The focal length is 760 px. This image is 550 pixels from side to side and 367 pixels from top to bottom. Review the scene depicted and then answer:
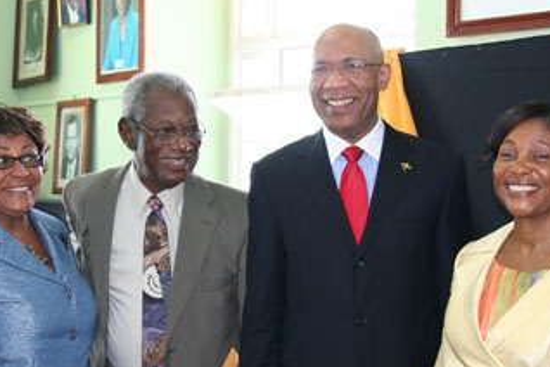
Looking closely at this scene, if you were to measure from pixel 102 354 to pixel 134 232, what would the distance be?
36cm

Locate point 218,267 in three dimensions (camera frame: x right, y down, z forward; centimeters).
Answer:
(-16, 24, 214)

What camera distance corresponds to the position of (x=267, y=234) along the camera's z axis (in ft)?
6.46

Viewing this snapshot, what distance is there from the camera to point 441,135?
2.57 metres

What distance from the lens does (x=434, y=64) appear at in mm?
2602

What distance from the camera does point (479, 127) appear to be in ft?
8.13

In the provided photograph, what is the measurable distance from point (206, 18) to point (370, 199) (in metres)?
3.16

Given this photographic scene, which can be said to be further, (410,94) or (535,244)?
(410,94)

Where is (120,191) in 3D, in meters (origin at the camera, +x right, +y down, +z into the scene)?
(-0.46, 0.02, 2.26)

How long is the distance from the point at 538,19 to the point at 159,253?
5.16ft

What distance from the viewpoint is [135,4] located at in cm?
484

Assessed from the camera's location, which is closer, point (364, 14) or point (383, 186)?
point (383, 186)

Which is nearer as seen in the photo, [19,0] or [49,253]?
[49,253]

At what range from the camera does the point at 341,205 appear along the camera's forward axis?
75.7 inches

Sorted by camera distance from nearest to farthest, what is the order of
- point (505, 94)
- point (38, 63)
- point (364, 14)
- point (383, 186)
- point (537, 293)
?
point (537, 293), point (383, 186), point (505, 94), point (364, 14), point (38, 63)

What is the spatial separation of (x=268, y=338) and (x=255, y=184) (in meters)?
0.41

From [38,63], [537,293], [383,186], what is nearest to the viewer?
[537,293]

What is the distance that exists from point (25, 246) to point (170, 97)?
0.58 meters

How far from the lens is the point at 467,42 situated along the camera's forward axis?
2.96 metres

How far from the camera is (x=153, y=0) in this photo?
188 inches

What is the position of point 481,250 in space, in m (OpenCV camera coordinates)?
(0.49, 0.16, 1.79)

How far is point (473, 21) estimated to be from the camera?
291 centimetres

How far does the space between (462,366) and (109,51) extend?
389cm
